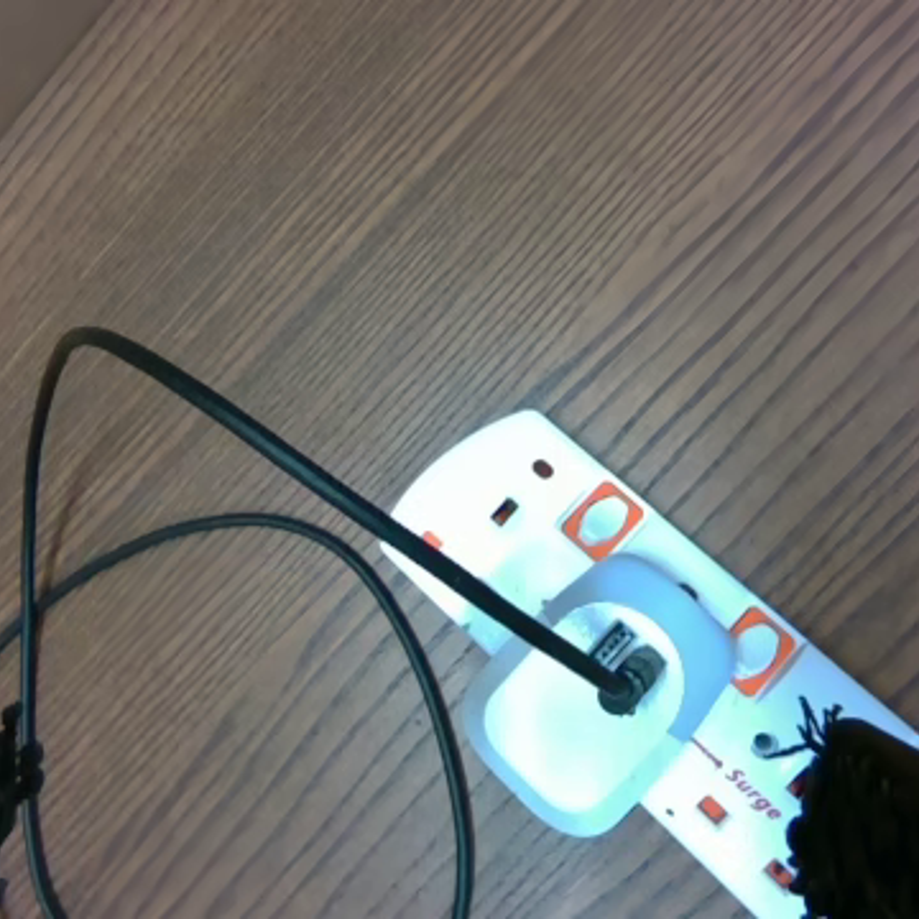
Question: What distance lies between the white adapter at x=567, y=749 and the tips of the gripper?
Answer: 12.3 cm.

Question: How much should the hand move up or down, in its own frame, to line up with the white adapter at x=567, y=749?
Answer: 8.1 cm down.

